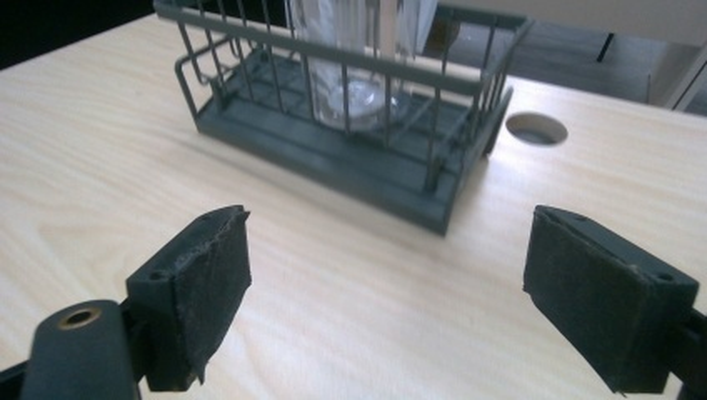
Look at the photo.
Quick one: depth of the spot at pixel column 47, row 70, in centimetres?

40.7

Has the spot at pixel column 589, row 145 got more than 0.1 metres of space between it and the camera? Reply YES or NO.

YES

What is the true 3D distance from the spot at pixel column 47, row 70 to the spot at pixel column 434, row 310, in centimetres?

48.8

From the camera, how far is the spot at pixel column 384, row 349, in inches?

7.3

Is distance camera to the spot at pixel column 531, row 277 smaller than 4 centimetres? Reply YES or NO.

NO

